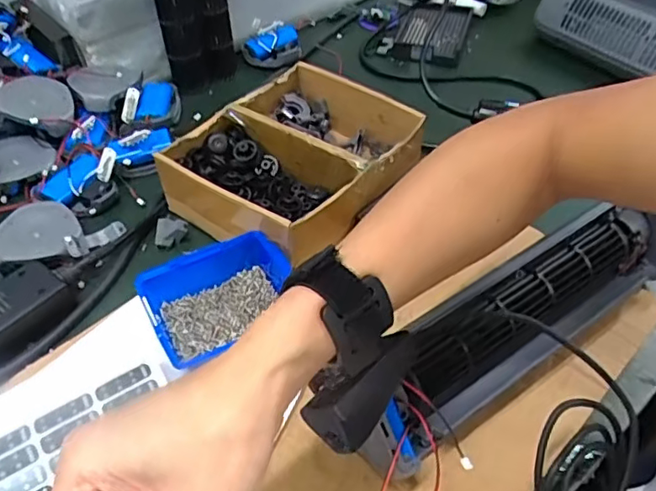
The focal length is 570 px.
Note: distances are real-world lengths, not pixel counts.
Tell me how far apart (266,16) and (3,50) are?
0.335 meters

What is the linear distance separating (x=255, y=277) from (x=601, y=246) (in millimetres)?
280

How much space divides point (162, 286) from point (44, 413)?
122mm

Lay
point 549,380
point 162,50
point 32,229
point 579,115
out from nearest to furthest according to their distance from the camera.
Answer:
1. point 579,115
2. point 549,380
3. point 32,229
4. point 162,50

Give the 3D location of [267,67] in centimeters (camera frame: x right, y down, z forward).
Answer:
(-8.0, -23.4, 75.7)

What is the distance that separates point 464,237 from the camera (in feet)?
0.969

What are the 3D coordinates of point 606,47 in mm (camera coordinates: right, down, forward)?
(362, -257, 747)

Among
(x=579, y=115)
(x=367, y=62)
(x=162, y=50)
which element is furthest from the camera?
(x=367, y=62)

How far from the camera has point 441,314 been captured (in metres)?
0.396

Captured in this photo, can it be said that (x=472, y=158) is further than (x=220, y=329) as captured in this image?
No

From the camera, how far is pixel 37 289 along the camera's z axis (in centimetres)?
46.0

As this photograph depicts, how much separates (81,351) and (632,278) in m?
0.454

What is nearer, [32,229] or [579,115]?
[579,115]

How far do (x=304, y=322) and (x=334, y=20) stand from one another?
0.720m

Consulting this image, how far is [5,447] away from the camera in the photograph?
381 millimetres

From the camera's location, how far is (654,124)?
0.267 m

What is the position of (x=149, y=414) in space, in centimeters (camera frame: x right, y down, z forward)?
(-7.2, 6.8, 23.0)

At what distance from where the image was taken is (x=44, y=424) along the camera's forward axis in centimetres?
39.1

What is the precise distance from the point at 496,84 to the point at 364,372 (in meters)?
0.568

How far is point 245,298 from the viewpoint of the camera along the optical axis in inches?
18.67

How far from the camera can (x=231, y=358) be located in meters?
0.246

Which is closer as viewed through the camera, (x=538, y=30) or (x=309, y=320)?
(x=309, y=320)

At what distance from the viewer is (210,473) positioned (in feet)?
0.736
